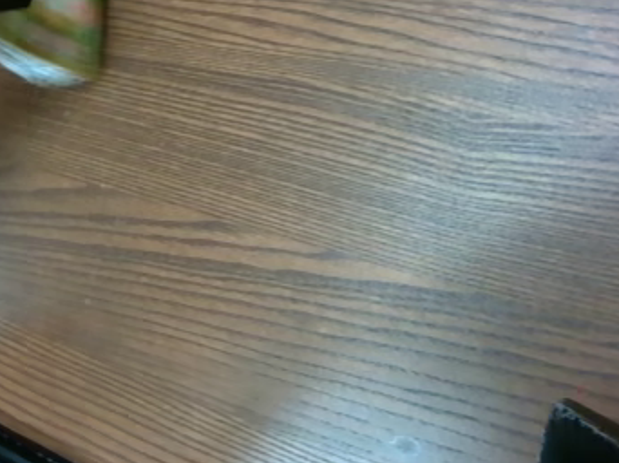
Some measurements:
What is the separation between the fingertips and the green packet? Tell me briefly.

332 millimetres in a straight line.

